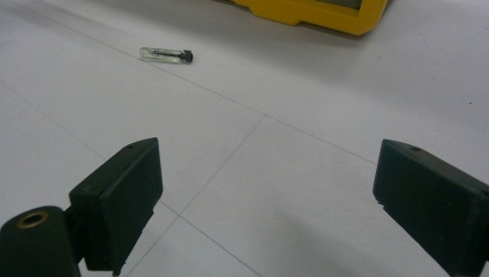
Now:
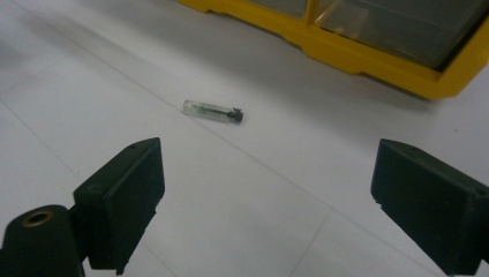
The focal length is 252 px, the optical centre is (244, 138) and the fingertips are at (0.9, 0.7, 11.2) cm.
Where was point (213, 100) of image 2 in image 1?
[165, 45]
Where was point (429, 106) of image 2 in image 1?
[357, 43]
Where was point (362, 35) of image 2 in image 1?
out of view
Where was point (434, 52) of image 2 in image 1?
out of view
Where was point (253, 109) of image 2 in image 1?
[203, 53]
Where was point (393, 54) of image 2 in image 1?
[322, 1]
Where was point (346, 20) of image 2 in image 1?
out of view
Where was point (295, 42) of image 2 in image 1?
[244, 3]
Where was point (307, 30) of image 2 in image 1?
out of view
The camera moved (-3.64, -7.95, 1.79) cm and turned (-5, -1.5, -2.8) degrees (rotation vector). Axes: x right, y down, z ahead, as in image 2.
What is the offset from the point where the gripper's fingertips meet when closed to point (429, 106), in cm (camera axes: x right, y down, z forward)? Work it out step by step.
Same point in image 1: (357, 43)
Lens distortion: small
With the camera's turn undone = (357, 43) rotated by (5, 1.5, 2.8) degrees = (375, 22)
Disparity in y = 22 - 106 = -84 px
Pixels from centre = 22 - 138 = -116 px
Depth = (focal length × move down - pixels from centre × move ahead) / disparity = (252 × (-7.95) - (-116) × 1.79) / (-84) = (-2003.4 - (-207.64)) / (-84) = -1795.76 / (-84) = 21.4 cm
Right of the camera ≈ 16.0 cm
Down from the camera ≈ -2.7 cm
From the fingertips = (right, down, depth) - fingertips = (16.0, -2.7, 21.4) - (0.9, 0.7, 11.2) = (15.1, -3.4, 10.2) cm
Between the fingers? no
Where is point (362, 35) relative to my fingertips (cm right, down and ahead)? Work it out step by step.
Same point in image 1: out of view, so can't triangulate
Depth by eye ≈ 21.8 cm
Right of the camera ≈ 10.4 cm
Down from the camera ≈ -9.0 cm
From the fingertips = (right, down, depth) - fingertips = (10.4, -9.0, 21.8) - (0.9, 0.7, 11.2) = (9.5, -9.7, 10.6) cm
Between the fingers? no
